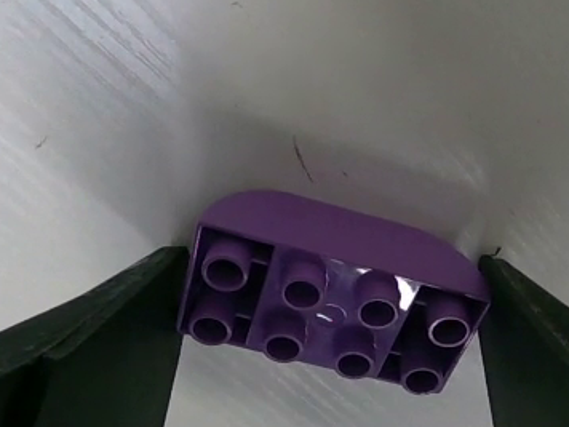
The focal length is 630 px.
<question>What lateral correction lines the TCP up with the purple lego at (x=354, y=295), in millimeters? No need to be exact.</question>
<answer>6 millimetres right.</answer>
